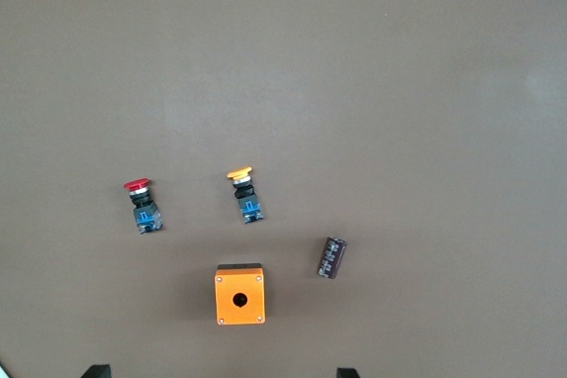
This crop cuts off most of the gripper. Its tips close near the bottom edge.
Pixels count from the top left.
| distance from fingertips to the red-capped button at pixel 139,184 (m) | 0.45 |
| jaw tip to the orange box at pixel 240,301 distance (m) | 0.42 |
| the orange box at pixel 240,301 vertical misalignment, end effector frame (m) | 0.08 down |
